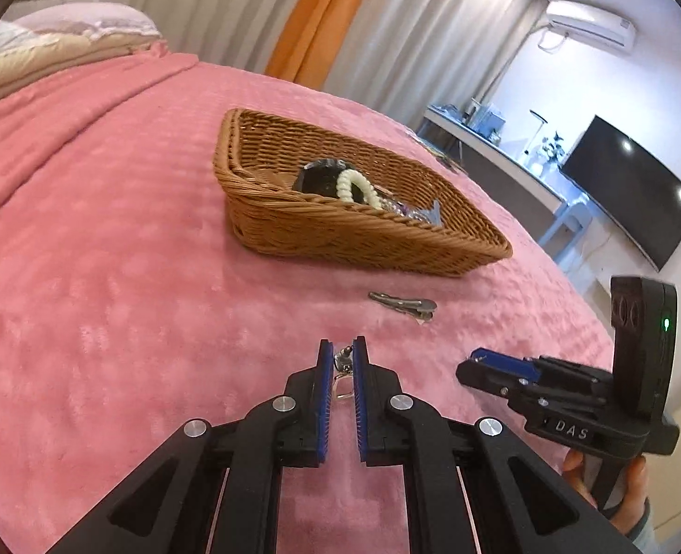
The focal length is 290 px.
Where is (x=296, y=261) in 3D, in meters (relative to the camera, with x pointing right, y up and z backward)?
(-0.031, 0.011, -0.202)

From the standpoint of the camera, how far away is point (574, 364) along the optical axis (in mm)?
172

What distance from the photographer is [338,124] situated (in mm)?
644

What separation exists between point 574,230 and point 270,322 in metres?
1.899

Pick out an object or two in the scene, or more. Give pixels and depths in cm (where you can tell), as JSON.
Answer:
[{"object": "fuzzy pink blanket", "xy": [111, 258], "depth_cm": 13.1}, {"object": "long cluttered desk", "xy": [498, 154], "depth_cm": 139.4}, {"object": "dark TV", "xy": [632, 187]}, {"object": "silver earring", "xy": [343, 365]}, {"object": "air conditioner", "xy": [591, 24]}]

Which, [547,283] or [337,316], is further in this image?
[547,283]

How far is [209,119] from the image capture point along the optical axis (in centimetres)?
35.6

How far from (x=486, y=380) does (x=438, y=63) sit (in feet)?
7.841

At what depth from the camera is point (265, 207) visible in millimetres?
142

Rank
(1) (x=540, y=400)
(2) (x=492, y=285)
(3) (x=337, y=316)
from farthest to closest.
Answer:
(2) (x=492, y=285)
(3) (x=337, y=316)
(1) (x=540, y=400)

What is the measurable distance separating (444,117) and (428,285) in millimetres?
2047

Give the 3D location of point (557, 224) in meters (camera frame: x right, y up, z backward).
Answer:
(1.115, 0.273, -1.149)

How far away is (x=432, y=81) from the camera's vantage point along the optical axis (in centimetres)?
178.9

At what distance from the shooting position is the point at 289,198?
14.2cm

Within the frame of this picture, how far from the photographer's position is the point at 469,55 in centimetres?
164.1

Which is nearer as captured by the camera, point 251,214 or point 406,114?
point 251,214

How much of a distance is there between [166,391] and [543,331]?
391 millimetres

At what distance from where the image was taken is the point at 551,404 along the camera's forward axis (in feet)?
0.378
